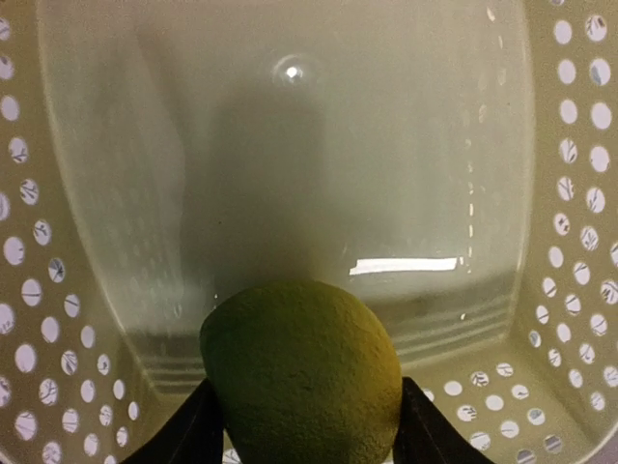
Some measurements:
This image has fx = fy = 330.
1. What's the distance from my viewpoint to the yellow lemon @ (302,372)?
Roughly 7.3 cm
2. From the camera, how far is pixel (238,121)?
Roughly 10.5 cm
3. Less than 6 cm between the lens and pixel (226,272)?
No
